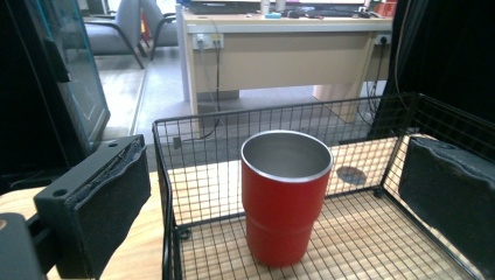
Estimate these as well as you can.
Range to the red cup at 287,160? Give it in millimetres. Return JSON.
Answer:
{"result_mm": 281}
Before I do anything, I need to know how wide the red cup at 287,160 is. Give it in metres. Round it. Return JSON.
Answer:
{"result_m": 0.08}
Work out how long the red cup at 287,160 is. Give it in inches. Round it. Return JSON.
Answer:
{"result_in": 6}
